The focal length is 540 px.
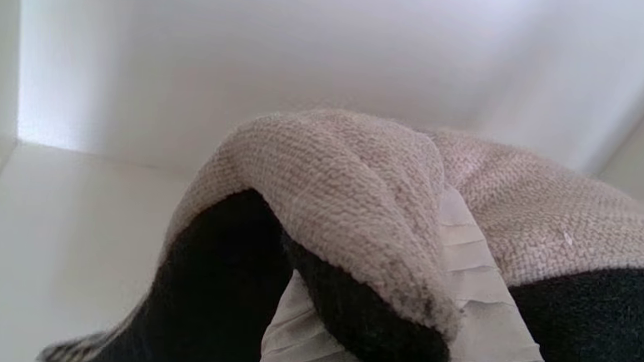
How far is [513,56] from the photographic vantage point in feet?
1.92

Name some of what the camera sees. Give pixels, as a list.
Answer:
- pale woven cloth (349,190)

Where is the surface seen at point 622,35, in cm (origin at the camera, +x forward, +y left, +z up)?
(59.5, -32.9, 15.9)

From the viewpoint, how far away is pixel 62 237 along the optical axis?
20.62 inches

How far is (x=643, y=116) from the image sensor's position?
2.173 ft

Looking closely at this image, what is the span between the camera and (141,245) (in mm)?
551

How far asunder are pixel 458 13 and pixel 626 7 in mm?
187

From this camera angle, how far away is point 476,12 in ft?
1.81

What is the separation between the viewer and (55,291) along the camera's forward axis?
19.10 inches

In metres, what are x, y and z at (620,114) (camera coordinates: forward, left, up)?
(0.662, -0.366, 0.081)

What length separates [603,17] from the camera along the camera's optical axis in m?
0.58

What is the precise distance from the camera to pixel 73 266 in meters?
0.51
